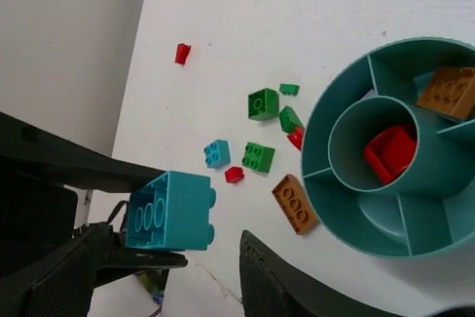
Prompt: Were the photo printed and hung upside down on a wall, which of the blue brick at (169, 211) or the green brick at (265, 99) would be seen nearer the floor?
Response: The green brick.

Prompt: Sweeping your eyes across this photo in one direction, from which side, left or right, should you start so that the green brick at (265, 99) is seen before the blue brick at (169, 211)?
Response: Right.

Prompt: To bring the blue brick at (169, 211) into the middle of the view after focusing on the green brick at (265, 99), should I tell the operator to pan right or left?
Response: Left.

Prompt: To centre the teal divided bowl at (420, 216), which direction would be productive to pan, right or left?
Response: Right.

